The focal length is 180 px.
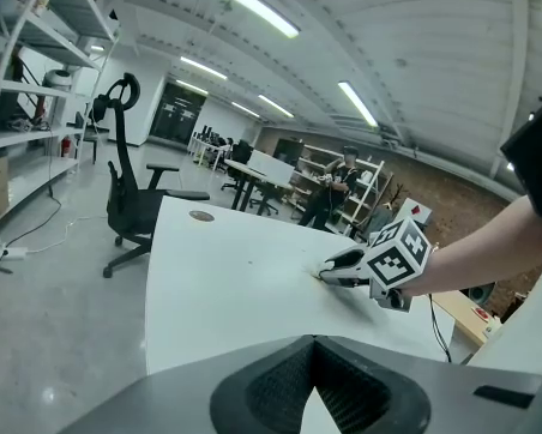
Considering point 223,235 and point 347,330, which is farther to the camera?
point 223,235

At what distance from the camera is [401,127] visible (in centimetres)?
298.0

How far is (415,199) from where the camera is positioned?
3118 millimetres

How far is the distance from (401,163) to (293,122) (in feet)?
12.32

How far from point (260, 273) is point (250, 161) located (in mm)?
2338

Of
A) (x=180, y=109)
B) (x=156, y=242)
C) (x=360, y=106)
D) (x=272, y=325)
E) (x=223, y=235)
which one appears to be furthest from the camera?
(x=180, y=109)

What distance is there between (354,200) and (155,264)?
4177 millimetres

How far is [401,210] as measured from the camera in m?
2.84

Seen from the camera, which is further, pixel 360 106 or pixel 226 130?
pixel 226 130

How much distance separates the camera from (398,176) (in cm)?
350.8

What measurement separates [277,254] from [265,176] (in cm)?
201.2

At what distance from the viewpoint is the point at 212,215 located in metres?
0.45

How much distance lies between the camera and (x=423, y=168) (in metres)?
3.10

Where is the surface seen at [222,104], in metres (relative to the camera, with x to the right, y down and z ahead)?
(-1.757, -3.859, 6.025)

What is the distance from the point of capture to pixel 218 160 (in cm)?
588.4

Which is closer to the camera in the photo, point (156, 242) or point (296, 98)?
point (156, 242)

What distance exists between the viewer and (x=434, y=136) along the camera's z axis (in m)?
2.55

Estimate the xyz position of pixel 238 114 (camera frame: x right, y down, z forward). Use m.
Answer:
(-1.214, -3.538, 6.142)

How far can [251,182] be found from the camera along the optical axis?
2.40 metres

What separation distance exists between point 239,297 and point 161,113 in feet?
25.80

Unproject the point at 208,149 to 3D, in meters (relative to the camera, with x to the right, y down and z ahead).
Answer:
(-2.098, -2.247, 6.023)

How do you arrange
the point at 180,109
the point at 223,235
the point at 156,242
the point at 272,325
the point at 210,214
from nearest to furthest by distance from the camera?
1. the point at 272,325
2. the point at 156,242
3. the point at 223,235
4. the point at 210,214
5. the point at 180,109

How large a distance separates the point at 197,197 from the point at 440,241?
13.004 ft
